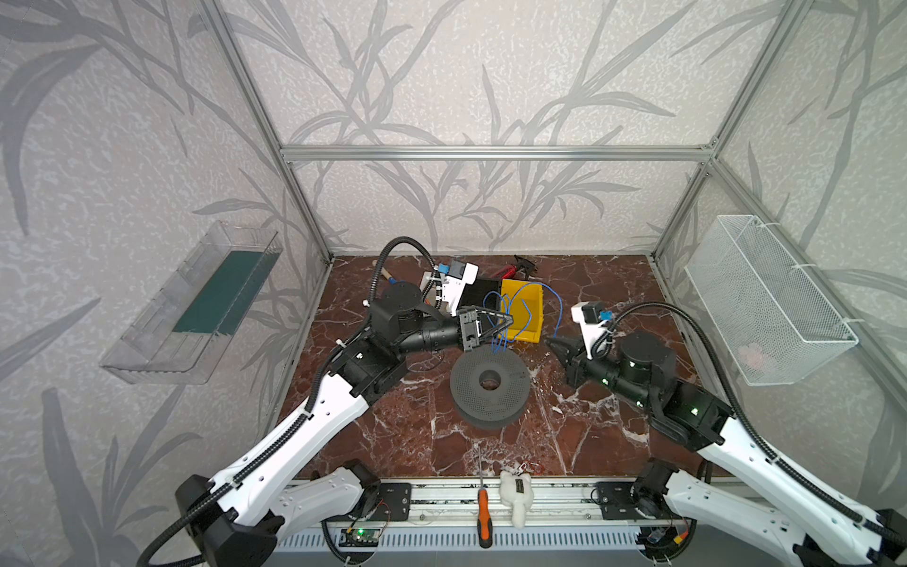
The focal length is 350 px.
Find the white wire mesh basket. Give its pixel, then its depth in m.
(780, 321), 0.633 m
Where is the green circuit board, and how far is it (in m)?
(359, 537), 0.721 m
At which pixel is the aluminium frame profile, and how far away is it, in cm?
(289, 154), 95.7 cm
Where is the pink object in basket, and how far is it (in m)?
(748, 354), 0.749 m
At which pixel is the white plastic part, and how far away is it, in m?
(516, 490), 0.735 m
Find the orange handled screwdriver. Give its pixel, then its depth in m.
(484, 525), 0.697 m
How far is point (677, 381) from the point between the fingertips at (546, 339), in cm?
22.7
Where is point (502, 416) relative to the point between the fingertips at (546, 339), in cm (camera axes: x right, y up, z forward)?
-7.6, -20.3, 13.3
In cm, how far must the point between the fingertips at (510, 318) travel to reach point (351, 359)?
26.2
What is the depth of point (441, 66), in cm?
82.2
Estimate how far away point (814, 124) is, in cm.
70.3
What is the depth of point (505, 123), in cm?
92.8
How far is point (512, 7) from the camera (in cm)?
73.9
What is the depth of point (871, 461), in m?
0.604
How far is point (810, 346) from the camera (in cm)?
60.1
